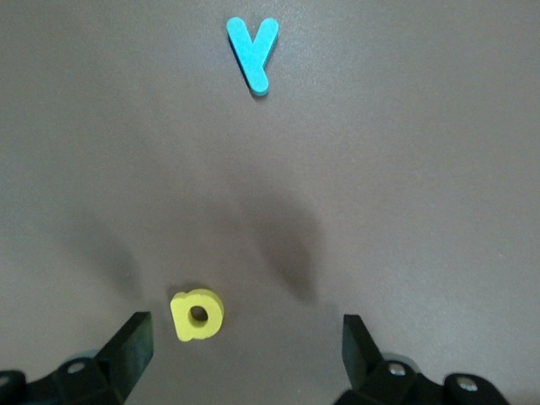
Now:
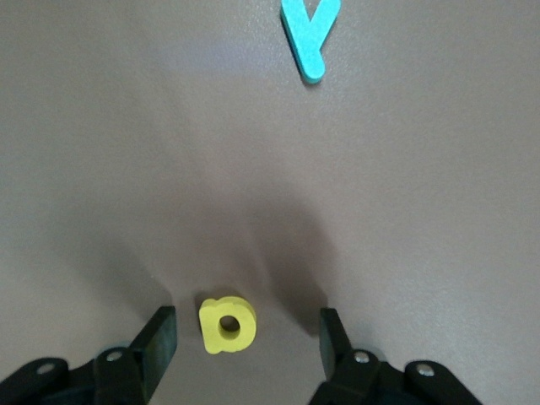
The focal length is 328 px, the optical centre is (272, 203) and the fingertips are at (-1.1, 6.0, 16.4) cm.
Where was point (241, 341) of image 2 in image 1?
[210, 328]
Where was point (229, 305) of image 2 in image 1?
[197, 296]
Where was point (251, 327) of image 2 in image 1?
[217, 316]
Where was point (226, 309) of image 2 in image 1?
[194, 300]
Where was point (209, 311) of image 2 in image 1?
[179, 303]
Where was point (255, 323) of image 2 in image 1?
[221, 312]
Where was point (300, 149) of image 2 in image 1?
[255, 154]
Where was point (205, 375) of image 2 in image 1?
[179, 361]
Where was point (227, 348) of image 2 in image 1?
[197, 335]
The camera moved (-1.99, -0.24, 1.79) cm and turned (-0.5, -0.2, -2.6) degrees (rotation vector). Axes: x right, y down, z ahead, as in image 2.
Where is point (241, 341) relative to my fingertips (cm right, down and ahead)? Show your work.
Same point in image 1: (210, 328)
Lens distortion: small
Without the rotation = (210, 328) rotated by (0.5, 0.2, 2.6) degrees = (206, 322)
Parallax in x = 206 - 241 = -35 px
Pixels from centre = 206 - 272 = -66 px
Depth = (focal length · move right - pixels from centre · move ahead) / parallax = (328 · (-1.99) - (-66) · 1.79) / (-35) = (-652.72 - (-118.14)) / (-35) = -534.58 / (-35) = 15.3 cm
Right of the camera = (x - centre x) · depth / focal length = (241 - 272) · 15.3 / 328 = -1.4 cm
Down from the camera = (y - centre y) · depth / focal length = (341 - 203) · 15.3 / 328 = 6.4 cm
Offset = (right, down, depth) - fingertips = (-1.4, 6.4, 15.3) - (-1.1, 6.0, 16.4) = (-0.3, 0.4, -1.1) cm
Between the fingers? yes
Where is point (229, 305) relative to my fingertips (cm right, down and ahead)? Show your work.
Same point in image 1: (197, 296)
Lens distortion: small
Without the rotation = (197, 296) rotated by (0.5, 0.2, 2.6) degrees = (194, 289)
Parallax in x = 194 - 229 = -35 px
Pixels from centre = 194 - 272 = -78 px
Depth = (focal length · move right - pixels from centre · move ahead) / parallax = (328 · (-1.99) - (-78) · 1.79) / (-35) = (-652.72 - (-139.62)) / (-35) = -513.1 / (-35) = 14.7 cm
Right of the camera = (x - centre x) · depth / focal length = (229 - 272) · 14.7 / 328 = -1.9 cm
Down from the camera = (y - centre y) · depth / focal length = (305 - 203) · 14.7 / 328 = 4.6 cm
Offset = (right, down, depth) - fingertips = (-1.9, 4.6, 14.7) - (-1.1, 6.0, 16.4) = (-0.8, -1.4, -1.7) cm
Between the fingers? maybe
